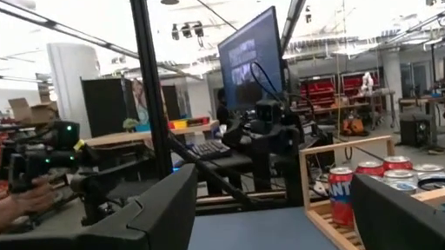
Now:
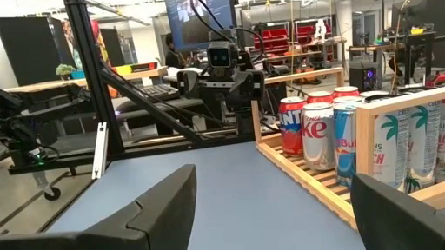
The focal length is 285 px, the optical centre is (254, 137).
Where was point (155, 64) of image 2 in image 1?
[207, 119]
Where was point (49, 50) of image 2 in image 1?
[119, 106]
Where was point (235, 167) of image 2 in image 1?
[284, 235]
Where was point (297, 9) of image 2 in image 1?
[343, 63]
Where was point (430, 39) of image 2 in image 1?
out of view
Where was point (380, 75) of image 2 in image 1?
[434, 127]
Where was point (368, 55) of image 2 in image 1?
[419, 107]
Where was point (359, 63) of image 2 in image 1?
[410, 116]
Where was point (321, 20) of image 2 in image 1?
[367, 73]
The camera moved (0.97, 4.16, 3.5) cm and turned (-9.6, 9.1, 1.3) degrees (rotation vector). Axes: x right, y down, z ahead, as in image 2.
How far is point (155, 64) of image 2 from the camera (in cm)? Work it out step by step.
Match in image 1: (207, 119)
Lens distortion: small
With the camera's turn undone = (207, 119) rotated by (9.6, -9.1, -1.3) degrees = (156, 70)
Disparity in y = 70 - 64 = 6 px, too small to triangulate
Estimated depth ≈ 308.7 cm
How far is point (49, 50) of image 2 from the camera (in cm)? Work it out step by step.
Match in image 1: (119, 106)
Lens distortion: small
With the camera's turn undone = (119, 106) rotated by (9.6, -9.1, -1.3) degrees = (51, 55)
Disparity in y = 55 - 50 = 5 px, too small to triangulate
Estimated depth ≈ 309.5 cm
